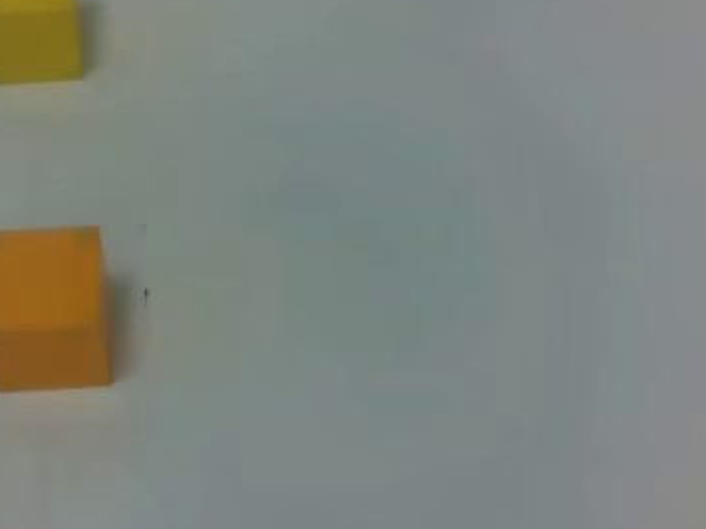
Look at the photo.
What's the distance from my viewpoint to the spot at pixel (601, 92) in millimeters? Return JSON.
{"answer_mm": 520}
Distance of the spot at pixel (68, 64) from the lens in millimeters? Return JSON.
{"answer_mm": 492}
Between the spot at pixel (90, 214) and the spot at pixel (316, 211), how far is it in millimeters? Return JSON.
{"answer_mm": 87}
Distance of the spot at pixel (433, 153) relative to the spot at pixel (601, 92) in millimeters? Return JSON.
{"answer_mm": 82}
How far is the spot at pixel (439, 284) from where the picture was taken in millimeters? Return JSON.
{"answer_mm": 450}
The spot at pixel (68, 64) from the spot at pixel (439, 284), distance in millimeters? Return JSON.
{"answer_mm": 179}
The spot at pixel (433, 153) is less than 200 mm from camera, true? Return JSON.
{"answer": false}
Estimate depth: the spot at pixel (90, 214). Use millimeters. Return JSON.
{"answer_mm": 456}
